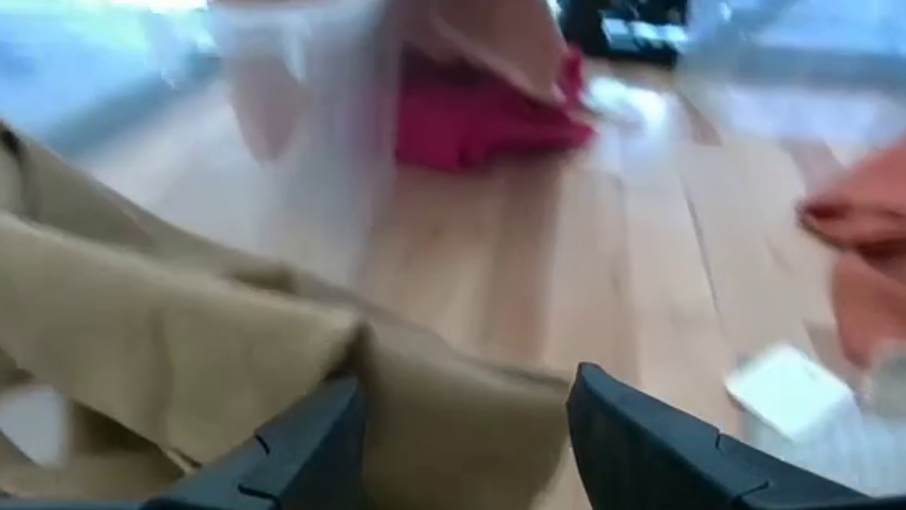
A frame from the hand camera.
If you stood in front of the camera, facing it, which way, right or left, would you turn your head to look straight at the tan towel at (51, 288)? Right
To lose sight of the white tag at (785, 387) as quickly as possible by panning, which way should the camera go, left or right? Left
